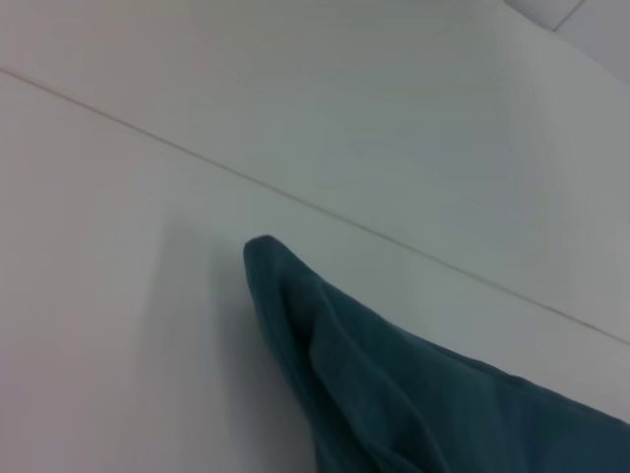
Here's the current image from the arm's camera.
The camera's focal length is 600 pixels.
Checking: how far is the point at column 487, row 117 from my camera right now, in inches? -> roughly 22.1 inches
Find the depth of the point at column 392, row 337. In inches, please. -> roughly 11.5 inches
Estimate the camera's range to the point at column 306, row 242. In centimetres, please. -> roughly 31.7 centimetres
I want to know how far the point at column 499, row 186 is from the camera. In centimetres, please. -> roughly 48.6 centimetres
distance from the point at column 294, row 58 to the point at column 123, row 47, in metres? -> roughly 0.137 metres
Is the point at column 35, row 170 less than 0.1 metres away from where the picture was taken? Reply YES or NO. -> NO
